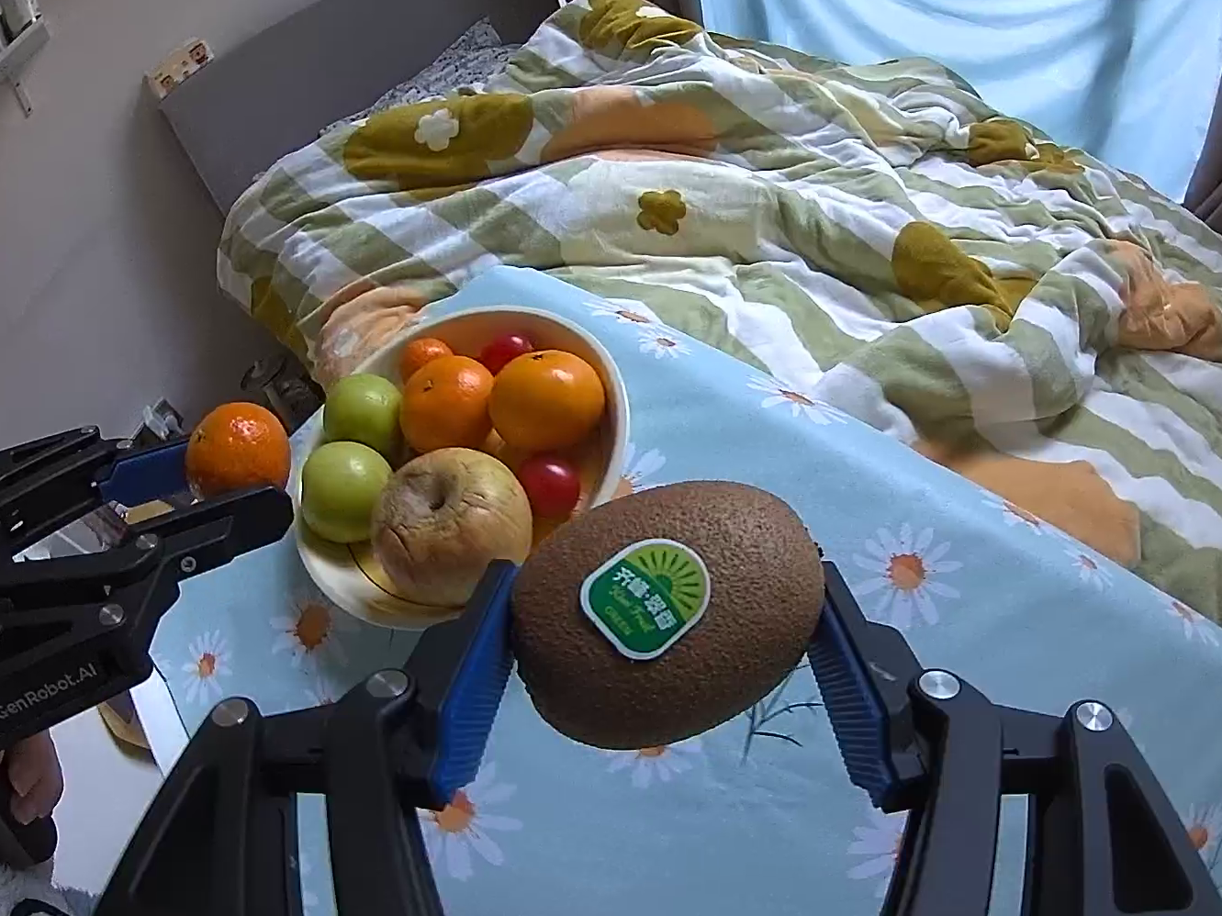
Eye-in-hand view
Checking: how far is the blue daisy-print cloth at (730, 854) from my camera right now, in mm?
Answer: Depth: 185 mm.
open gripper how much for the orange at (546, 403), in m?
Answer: I'd say 0.06 m.
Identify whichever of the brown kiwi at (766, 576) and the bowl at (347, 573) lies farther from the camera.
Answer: The bowl lies farther out.
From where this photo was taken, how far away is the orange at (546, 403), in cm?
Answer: The depth is 27 cm.
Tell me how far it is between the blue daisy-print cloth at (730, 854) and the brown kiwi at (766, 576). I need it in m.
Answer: Just about 0.18 m.
